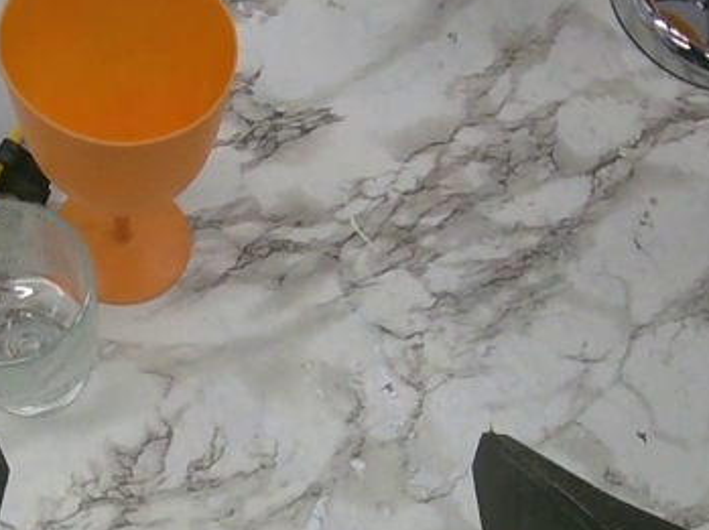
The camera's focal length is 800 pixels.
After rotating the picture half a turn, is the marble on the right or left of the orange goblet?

Left.

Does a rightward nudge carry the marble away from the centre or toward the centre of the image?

Away from the centre.

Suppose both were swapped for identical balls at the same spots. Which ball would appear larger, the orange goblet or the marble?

The orange goblet.

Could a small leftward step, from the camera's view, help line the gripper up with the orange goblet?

Yes.

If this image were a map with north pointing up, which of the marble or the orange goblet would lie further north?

The orange goblet.

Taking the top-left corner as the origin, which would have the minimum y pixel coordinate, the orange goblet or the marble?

The orange goblet.

